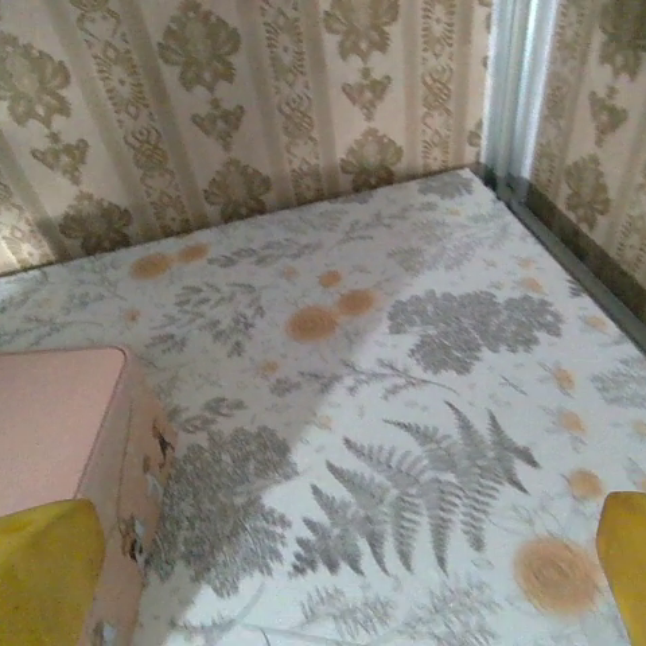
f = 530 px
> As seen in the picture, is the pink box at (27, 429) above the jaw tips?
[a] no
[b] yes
b
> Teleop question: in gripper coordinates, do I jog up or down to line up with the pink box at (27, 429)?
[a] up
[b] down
b
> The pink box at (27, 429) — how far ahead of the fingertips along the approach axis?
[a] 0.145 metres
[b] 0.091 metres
a
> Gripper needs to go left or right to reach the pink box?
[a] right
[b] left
b
